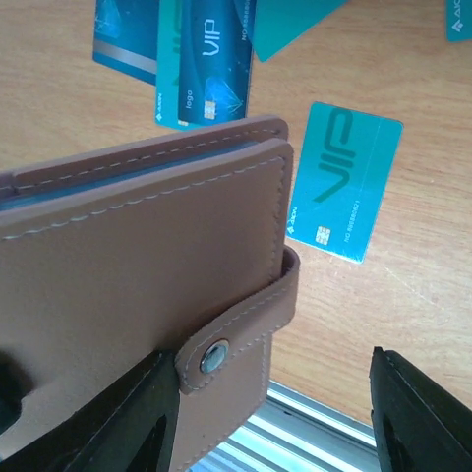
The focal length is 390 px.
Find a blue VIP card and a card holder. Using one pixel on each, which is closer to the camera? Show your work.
Blue VIP card: pixel (350, 147), depth ≈ 21.7 cm
Card holder: pixel (110, 256), depth ≈ 7.2 cm
Comparison: 7.2 < 21.7
Answer: card holder
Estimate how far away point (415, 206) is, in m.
0.21
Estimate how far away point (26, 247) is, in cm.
6.1
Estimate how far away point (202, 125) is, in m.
0.26
